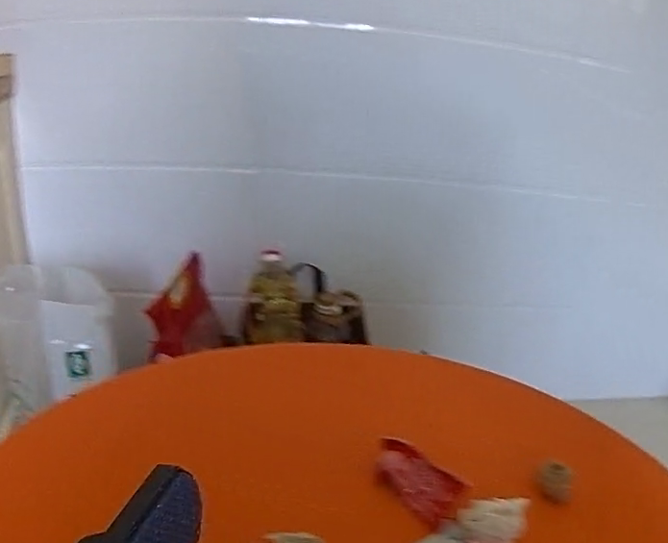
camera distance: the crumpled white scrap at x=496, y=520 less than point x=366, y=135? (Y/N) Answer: Y.
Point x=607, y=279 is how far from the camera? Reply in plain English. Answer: Close to 4.4 feet.
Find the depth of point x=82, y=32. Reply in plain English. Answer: Roughly 3.7 feet from the viewpoint.
